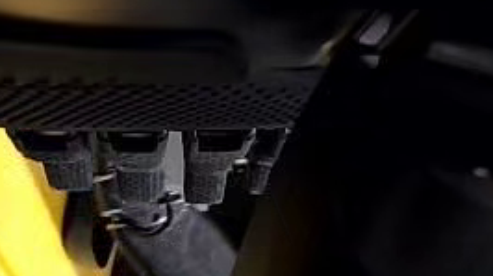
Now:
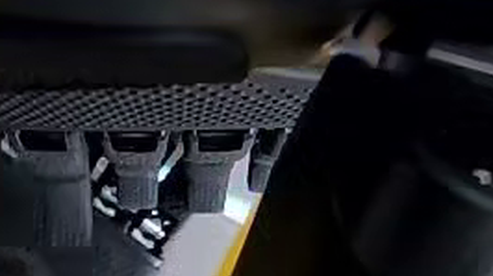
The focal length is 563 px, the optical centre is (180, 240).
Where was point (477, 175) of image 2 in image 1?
on the gripper
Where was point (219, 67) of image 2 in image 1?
on the gripper
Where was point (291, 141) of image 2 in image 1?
on the gripper
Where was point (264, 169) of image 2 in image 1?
on the gripper
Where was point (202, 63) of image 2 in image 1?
on the gripper
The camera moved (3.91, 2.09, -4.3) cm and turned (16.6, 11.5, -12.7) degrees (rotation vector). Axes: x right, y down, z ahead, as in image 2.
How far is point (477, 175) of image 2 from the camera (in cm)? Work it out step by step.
Same point in image 1: it moves with the camera, so can't triangulate
Depth by eye ≈ 4.9 cm
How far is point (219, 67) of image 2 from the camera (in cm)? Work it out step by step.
Same point in image 1: it moves with the camera, so can't triangulate
Depth by eye ≈ 6.3 cm
